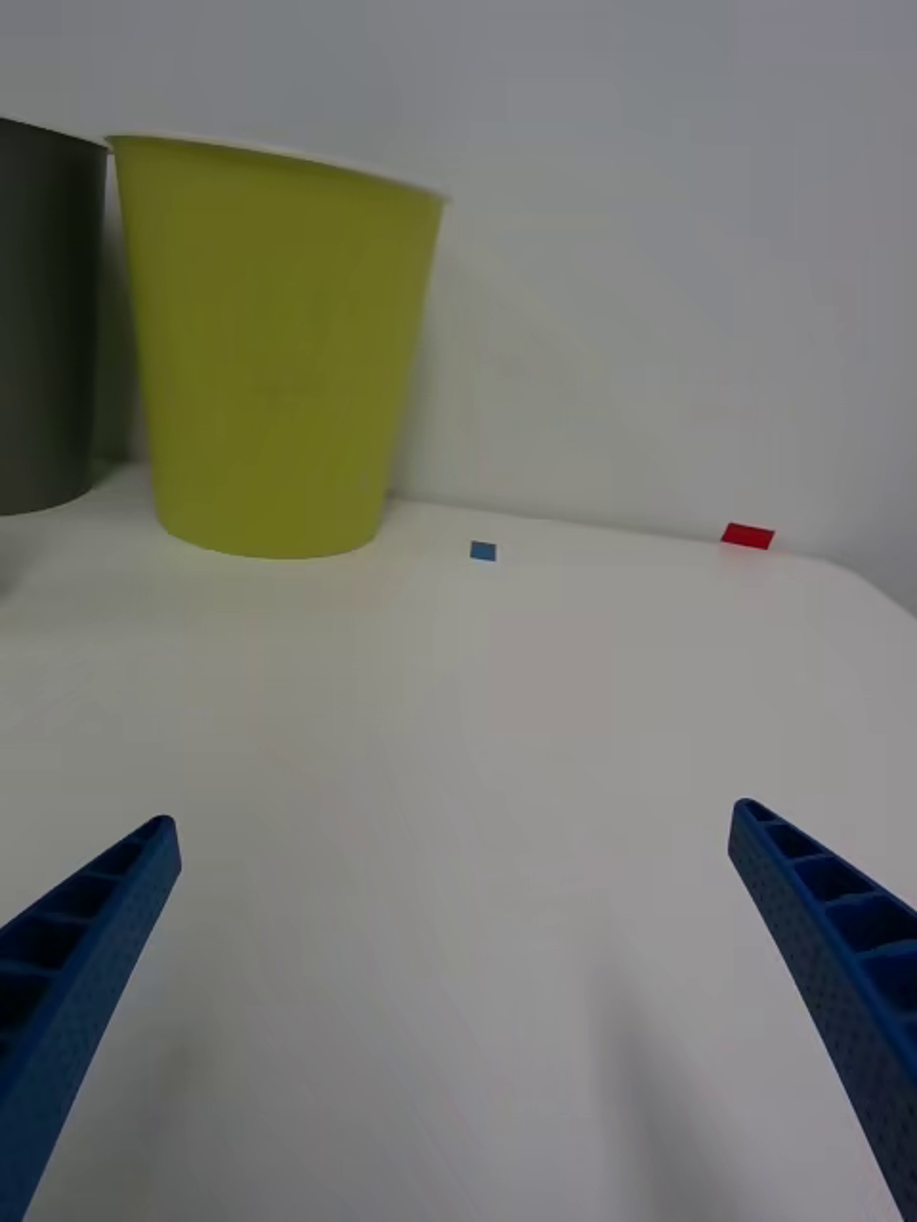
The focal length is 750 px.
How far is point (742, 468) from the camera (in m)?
0.65
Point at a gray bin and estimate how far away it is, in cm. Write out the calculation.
Position in the image: (44, 316)
Edges: (53, 132), (53, 505)
Size in pixels = 505 − 132 = 373 px
Physical size ≈ 22.5 cm
Depth = focal length × physical size ÷ size in pixels = 750 × 22.5 ÷ 373 = 45.2 cm
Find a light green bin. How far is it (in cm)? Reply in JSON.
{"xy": [274, 344], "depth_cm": 42.7}
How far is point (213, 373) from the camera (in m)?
0.44
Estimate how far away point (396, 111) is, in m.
0.52
